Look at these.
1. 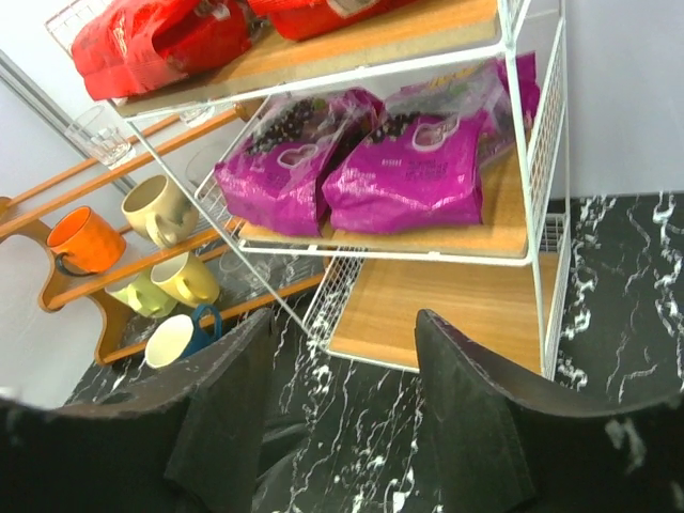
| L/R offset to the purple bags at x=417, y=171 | right: 5.3 centimetres |
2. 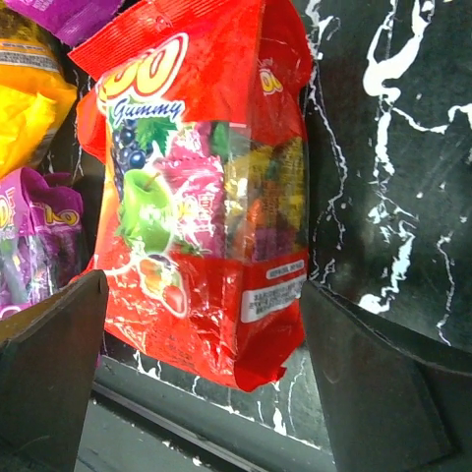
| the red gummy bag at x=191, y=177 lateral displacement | left: 0.3 centimetres |
